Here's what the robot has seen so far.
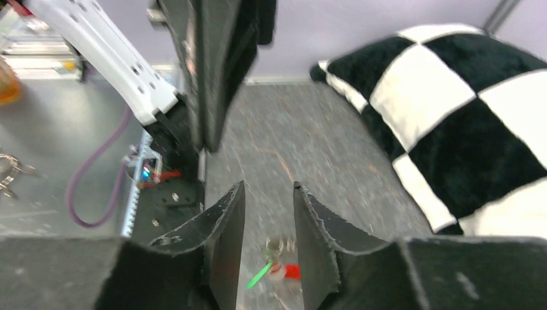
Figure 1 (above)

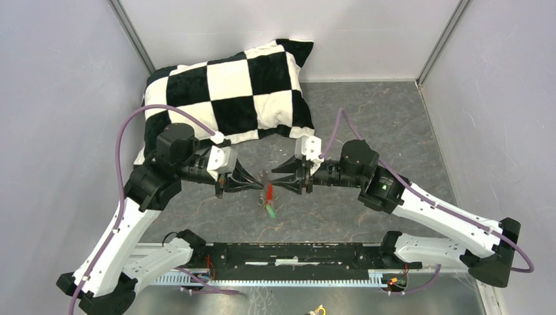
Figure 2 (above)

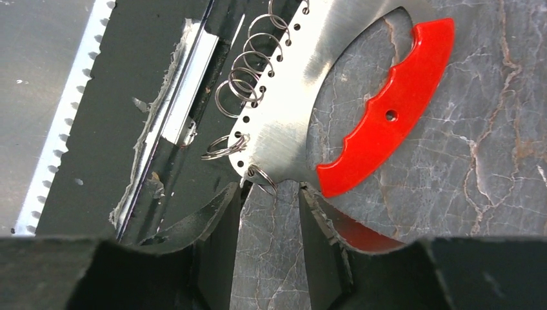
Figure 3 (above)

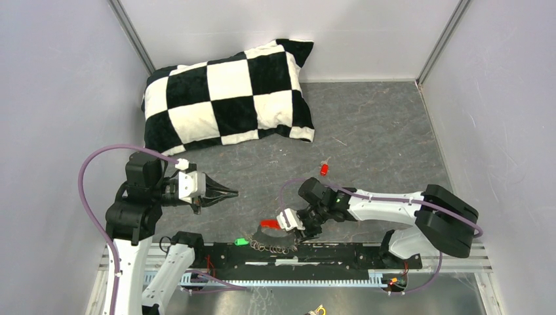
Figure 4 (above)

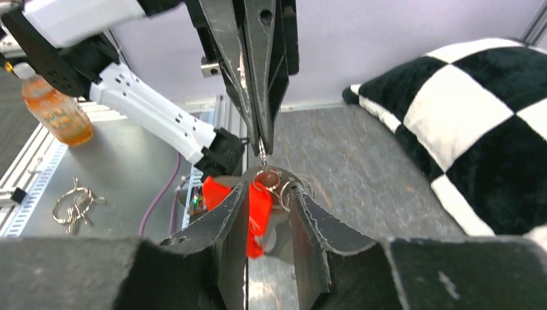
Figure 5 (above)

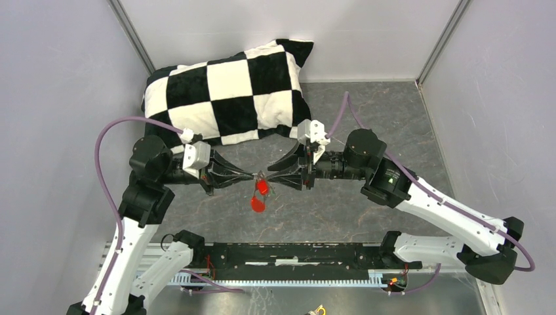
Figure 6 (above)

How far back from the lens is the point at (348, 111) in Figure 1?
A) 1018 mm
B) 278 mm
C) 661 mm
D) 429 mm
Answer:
C) 661 mm
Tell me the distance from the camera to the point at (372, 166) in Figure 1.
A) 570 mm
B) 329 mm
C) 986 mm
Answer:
A) 570 mm
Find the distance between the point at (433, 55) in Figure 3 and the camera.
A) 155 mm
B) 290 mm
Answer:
A) 155 mm
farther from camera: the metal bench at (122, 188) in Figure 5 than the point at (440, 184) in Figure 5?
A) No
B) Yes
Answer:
B) Yes
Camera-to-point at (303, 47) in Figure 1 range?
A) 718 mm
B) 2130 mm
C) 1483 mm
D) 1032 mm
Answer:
A) 718 mm
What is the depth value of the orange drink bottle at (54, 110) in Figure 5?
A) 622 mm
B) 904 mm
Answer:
A) 622 mm
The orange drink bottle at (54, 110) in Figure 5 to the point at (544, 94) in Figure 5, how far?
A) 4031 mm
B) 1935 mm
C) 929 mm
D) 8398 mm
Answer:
C) 929 mm
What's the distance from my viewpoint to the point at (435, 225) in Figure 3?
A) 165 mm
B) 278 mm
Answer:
A) 165 mm
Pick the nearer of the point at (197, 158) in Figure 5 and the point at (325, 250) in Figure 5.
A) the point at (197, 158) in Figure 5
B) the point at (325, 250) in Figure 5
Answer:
B) the point at (325, 250) in Figure 5
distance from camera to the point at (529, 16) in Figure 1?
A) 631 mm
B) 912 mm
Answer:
A) 631 mm
